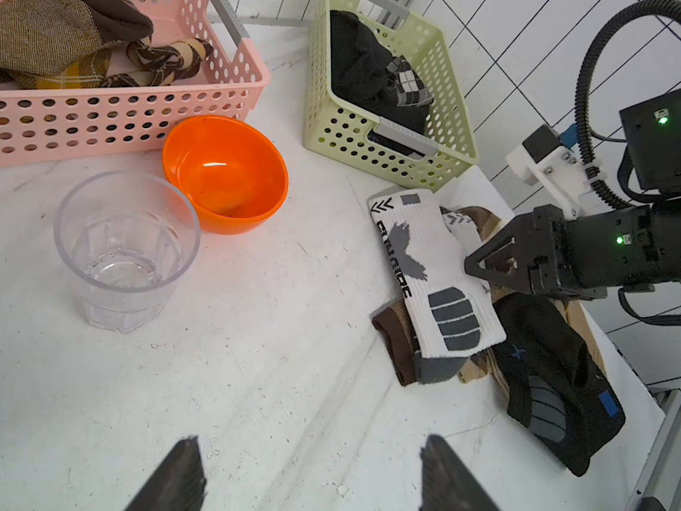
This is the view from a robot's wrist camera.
<question>Suppose a toy car drives from the orange bowl at (225, 174) straight to the photo's left side. Does it have to cross the middle of the photo?</question>
<answer>no</answer>
<question>If an object sitting exactly at the photo's centre swapped places with the orange bowl at (225, 174), which way would that object move, right or left?</question>
<answer>left</answer>
